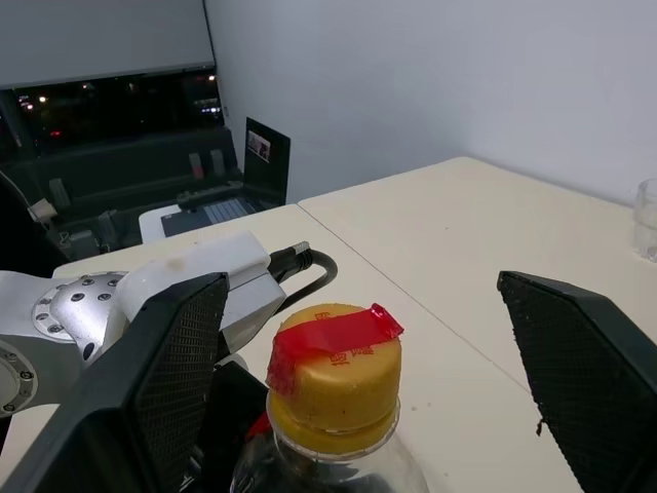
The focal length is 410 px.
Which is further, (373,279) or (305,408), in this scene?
(373,279)

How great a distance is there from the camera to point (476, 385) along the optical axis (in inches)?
12.88

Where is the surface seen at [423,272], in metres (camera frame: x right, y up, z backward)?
(0.116, -0.031, -0.470)

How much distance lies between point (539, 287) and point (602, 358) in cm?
2.2

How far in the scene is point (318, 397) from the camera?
3.21 inches

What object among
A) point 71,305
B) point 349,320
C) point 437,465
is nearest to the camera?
point 349,320

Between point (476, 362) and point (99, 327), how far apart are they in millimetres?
295

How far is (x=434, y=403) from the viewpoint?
0.32 m

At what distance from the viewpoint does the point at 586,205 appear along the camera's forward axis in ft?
1.88

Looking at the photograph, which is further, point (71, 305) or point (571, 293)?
point (71, 305)

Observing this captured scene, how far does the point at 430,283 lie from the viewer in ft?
1.48

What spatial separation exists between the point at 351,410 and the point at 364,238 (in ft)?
1.57

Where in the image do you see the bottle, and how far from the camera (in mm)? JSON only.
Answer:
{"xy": [335, 411], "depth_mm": 82}

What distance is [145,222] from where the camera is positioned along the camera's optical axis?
0.92 meters

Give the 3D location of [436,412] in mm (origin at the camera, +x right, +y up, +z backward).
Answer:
(88, -129, -311)

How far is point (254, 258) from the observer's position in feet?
0.42

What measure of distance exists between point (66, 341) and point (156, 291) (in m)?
0.10

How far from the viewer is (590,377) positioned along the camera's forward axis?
6.9 cm
